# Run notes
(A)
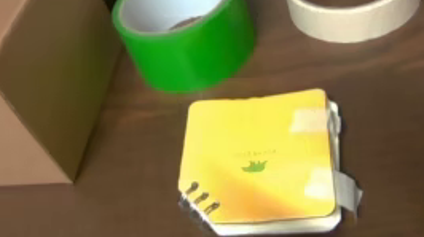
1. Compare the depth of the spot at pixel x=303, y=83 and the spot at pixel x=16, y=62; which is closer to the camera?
the spot at pixel x=16, y=62
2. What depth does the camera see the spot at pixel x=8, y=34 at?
26.9 cm
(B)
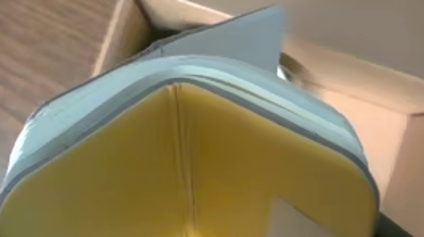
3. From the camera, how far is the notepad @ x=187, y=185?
7.3 cm
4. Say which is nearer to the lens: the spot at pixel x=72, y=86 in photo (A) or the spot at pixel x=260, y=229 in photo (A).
the spot at pixel x=260, y=229 in photo (A)
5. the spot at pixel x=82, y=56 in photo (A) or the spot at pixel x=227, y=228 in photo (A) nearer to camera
the spot at pixel x=227, y=228 in photo (A)
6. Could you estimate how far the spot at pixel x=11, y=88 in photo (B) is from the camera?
35.8 cm
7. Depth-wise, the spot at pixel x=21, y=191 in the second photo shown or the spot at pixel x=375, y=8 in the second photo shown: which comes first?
the spot at pixel x=21, y=191 in the second photo shown
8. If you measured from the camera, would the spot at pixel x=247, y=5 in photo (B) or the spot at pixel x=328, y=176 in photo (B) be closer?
the spot at pixel x=328, y=176 in photo (B)
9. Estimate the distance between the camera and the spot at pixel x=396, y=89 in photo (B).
29.3 cm
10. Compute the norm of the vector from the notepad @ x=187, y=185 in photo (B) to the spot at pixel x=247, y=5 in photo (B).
21.1 cm
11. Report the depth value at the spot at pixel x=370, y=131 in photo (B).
35.1 cm
